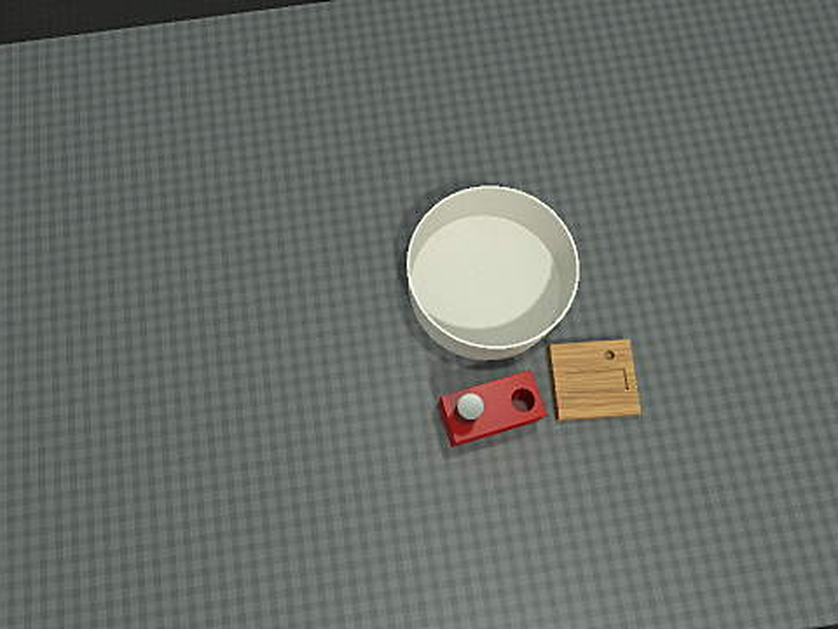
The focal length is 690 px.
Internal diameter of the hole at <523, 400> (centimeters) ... 2.1 cm
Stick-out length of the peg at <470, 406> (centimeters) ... 4.1 cm
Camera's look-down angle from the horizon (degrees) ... 75 degrees
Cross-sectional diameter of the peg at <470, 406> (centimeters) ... 2.1 cm
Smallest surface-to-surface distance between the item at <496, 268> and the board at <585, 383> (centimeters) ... 0.9 cm
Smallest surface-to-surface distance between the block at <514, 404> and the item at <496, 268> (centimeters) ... 2.2 cm
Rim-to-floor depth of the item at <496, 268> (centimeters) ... 5.9 cm
